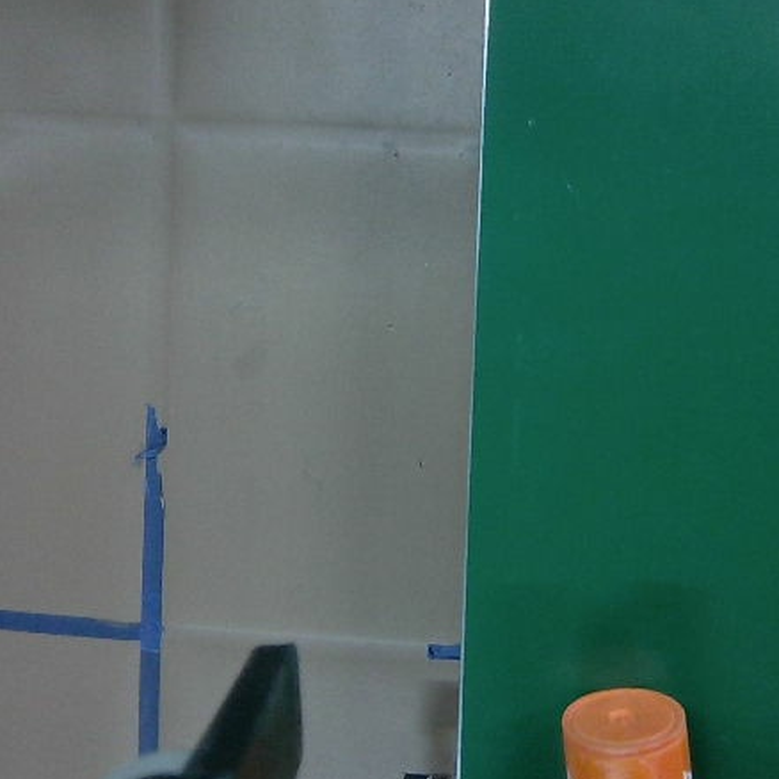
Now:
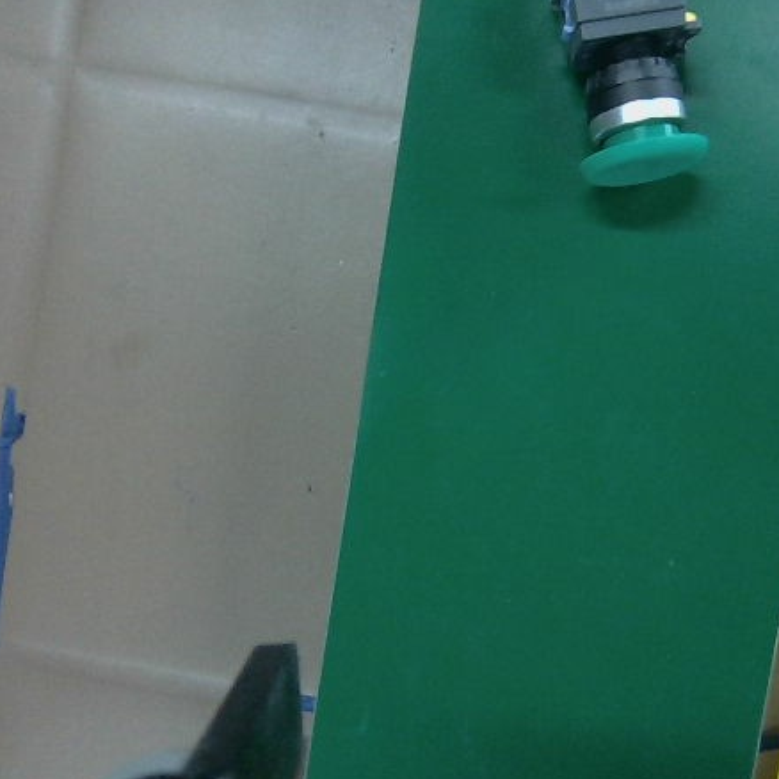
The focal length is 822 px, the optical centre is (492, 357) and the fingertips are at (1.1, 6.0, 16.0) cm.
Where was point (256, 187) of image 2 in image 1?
[345, 208]
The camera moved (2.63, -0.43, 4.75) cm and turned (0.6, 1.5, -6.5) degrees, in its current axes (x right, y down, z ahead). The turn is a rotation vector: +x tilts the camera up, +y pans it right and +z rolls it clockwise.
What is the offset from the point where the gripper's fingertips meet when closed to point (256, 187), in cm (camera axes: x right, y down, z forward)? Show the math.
In image 1: (345, 208)
Lens distortion: small
Corrected for the turn = (345, 208) rotated by (-0.6, -1.5, 6.5) degrees = (340, 199)
Disparity in x = 340 - 256 = 84 px
Pixels from centre = 340 - 492 = -152 px
Depth = (focal length * move right - pixels from centre * move ahead) / disparity = (822 * 2.63 - (-152) * 4.75) / 84 = (2161.86 - (-722)) / 84 = 2883.86 / 84 = 34.3 cm
Right of the camera = (x - centre x) * depth / focal length = (256 - 492) * 34.3 / 822 = -9.8 cm
Down from the camera = (y - centre y) * depth / focal length = (187 - 357) * 34.3 / 822 = -7.1 cm
Offset = (right, down, depth) - fingertips = (-9.8, -7.1, 34.3) - (1.1, 6.0, 16.0) = (-10.9, -13.1, 18.3) cm
Would the fingertips close on that exact spot? no
